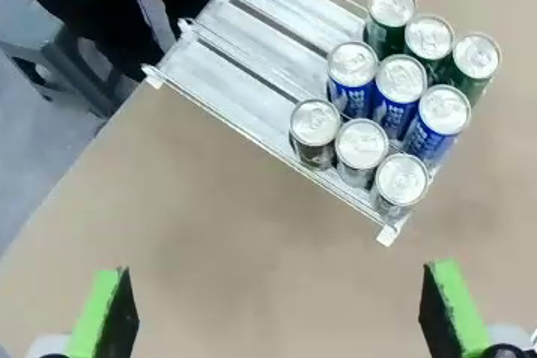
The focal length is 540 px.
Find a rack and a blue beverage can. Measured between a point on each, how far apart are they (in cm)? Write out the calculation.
Rack: pixel (244, 60), depth: about 70.7 cm
Blue beverage can: pixel (402, 75), depth: about 53.0 cm
Difference across the image: about 17.0 cm
Depth difference = 70.7 - 53.0 = 17.7 cm
Total distance = sqrt(difference across the image^2 + depth difference^2) = sqrt(17.0^2 + 17.7^2) = 24.5 cm
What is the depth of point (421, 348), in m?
0.572
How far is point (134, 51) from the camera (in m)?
1.115
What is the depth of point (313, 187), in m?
0.649
